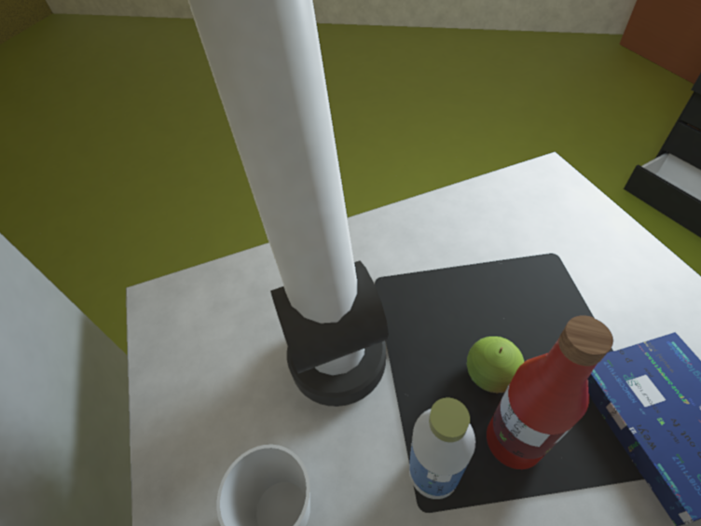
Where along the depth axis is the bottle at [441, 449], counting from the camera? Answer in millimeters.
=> 336 mm, roughly.
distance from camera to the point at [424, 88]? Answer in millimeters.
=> 2097 mm, roughly.
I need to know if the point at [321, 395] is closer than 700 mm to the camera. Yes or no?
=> Yes
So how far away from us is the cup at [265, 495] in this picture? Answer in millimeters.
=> I'd estimate 448 mm.
